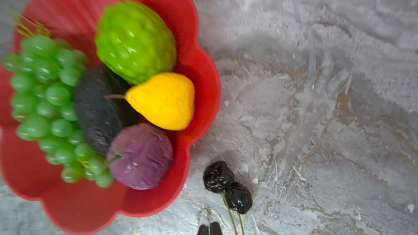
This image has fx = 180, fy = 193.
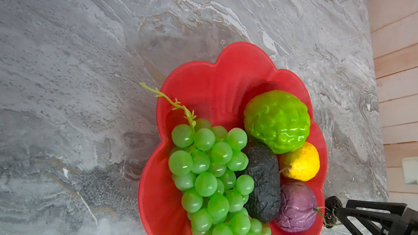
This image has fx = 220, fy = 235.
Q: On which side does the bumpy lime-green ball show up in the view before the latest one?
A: Left
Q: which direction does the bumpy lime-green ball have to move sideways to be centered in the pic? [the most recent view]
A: Left
